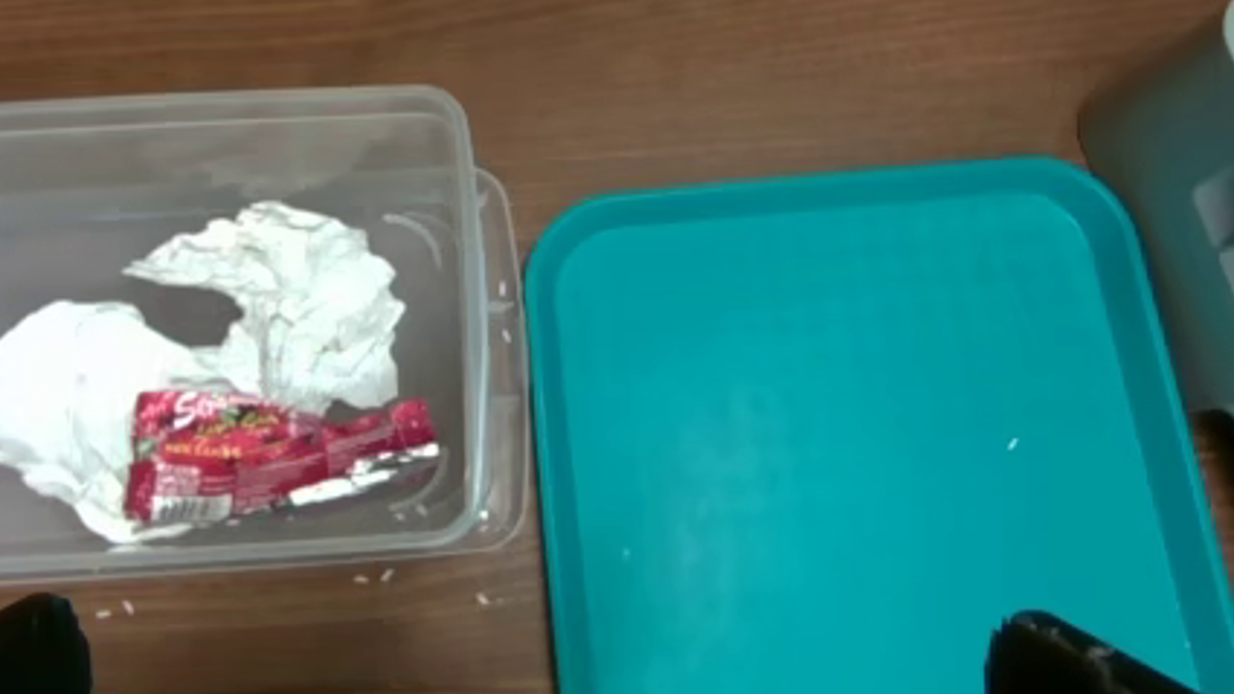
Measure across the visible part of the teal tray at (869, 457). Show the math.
Real size ≈ 30.5 cm
Edge pixels: (547, 535), (1197, 476)
Apparent size = √((1197 - 547)² + (535 - 476)²) = 653 px
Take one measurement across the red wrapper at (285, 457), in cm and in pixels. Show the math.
Real size ≈ 11.5 cm
Edge pixels: (135, 457), (393, 457)
Apparent size = 393 - 135 = 258 px
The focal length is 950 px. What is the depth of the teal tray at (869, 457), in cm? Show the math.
Depth = focal length · real size / apparent size = 950 · 30.5 / 653 = 44.4 cm
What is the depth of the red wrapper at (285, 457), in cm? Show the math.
Depth = focal length · real size / apparent size = 950 · 11.5 / 258 = 42.3 cm
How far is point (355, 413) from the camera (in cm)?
44.4
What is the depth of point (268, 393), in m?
0.43
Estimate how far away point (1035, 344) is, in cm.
46.4
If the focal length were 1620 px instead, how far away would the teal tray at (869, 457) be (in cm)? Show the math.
Depth = focal length · real size / apparent size = 1620 · 30.5 / 653 = 75.7 cm
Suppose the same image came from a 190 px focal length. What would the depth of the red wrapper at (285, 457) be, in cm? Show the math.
Depth = focal length · real size / apparent size = 190 · 11.5 / 258 = 8.5 cm
